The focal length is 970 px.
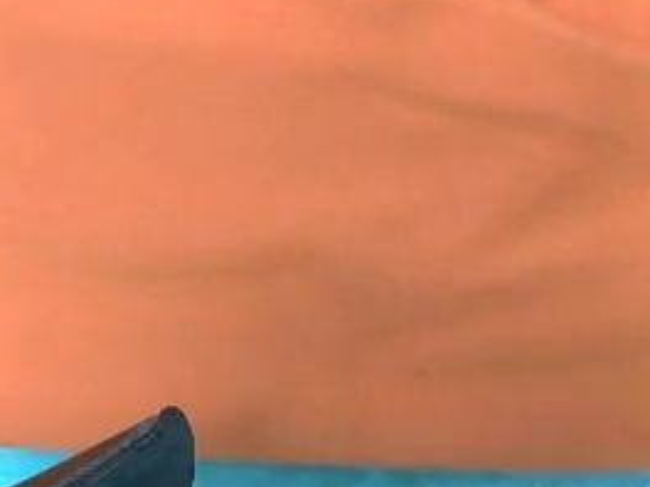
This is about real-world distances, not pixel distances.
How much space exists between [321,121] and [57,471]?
11.9cm

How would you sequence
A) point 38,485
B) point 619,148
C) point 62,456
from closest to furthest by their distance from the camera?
point 38,485 < point 62,456 < point 619,148

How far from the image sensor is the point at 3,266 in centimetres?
21.2

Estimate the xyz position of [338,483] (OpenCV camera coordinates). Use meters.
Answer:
(0.003, 0.056, 0.224)

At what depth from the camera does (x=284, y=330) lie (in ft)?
0.728

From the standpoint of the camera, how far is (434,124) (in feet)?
0.749

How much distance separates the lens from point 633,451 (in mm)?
237

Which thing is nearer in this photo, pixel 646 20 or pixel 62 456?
pixel 62 456

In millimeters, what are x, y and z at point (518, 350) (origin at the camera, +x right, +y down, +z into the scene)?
(47, 26, 232)

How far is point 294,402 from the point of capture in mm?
222

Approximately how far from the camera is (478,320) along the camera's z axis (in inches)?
9.05

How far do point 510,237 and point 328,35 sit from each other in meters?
0.063

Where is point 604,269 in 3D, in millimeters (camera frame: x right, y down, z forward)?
(70, 6, 236)

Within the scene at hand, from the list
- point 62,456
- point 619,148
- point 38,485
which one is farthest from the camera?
point 619,148

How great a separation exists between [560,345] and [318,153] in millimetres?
75

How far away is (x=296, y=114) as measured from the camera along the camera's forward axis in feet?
0.730

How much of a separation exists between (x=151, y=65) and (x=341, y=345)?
73mm

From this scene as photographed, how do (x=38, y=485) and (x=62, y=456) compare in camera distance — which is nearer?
(x=38, y=485)

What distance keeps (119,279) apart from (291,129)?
5.0 centimetres

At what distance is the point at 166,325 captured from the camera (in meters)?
0.217

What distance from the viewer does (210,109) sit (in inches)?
8.64

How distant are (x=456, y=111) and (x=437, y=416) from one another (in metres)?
0.073
